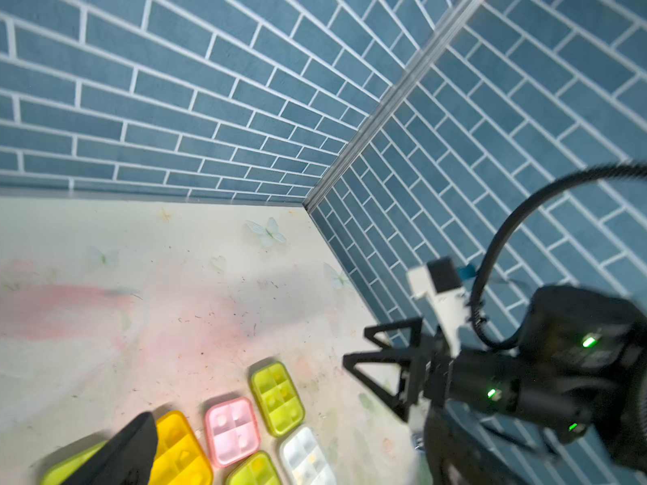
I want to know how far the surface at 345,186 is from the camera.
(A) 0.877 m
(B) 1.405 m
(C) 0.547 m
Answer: (A) 0.877 m
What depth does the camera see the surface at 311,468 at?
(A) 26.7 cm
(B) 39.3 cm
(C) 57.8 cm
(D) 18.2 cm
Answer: (B) 39.3 cm
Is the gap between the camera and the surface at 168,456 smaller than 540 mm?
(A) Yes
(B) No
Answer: (A) Yes
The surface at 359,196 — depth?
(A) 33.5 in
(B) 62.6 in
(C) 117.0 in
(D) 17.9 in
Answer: (A) 33.5 in
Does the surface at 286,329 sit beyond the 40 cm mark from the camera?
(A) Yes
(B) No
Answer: (A) Yes
